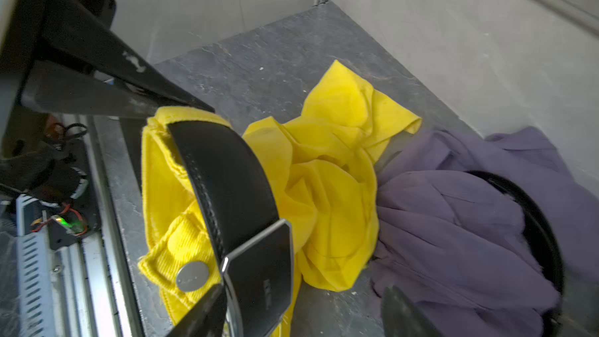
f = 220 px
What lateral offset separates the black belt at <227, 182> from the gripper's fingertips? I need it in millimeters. The arm's lateral step to align the jaws with the black belt at <227, 182> is 40 mm left.
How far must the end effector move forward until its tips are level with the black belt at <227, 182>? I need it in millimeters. Moving straight along its axis, the tool tip reaches the level of the black belt at <227, 182> after 33 mm.
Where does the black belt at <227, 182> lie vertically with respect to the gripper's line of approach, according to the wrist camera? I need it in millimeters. Aligning the fingers with the black belt at <227, 182>, as seen in the wrist camera, takes a vertical move of 32 mm up.
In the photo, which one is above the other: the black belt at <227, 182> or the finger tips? In the photo, the black belt at <227, 182> is above the finger tips.
